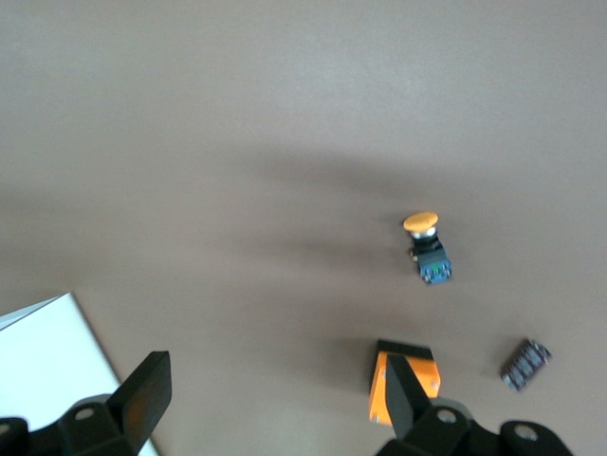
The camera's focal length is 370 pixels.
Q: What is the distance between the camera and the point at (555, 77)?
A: 14.8 inches
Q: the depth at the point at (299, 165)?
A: 17.3 inches
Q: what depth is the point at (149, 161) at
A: 18.3 inches
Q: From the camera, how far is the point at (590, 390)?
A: 18.4 inches
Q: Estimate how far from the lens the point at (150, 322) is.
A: 21.1 inches
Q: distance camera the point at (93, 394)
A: 20.8 inches
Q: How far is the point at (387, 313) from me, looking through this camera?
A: 18.8 inches
